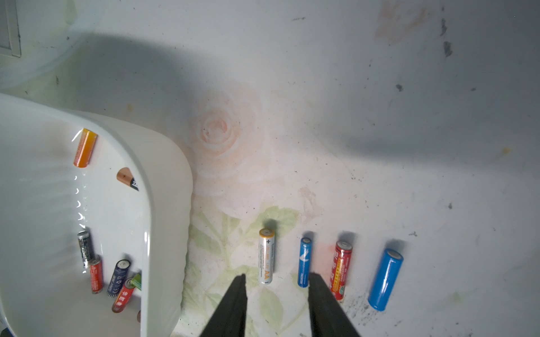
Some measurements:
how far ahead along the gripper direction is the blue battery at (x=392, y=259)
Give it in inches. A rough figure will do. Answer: 2 inches
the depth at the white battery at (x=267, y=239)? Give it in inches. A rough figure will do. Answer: 7 inches
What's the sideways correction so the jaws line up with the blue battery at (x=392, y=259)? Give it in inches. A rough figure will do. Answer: right: 4 inches
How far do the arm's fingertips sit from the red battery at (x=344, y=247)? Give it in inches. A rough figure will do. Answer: 4 inches
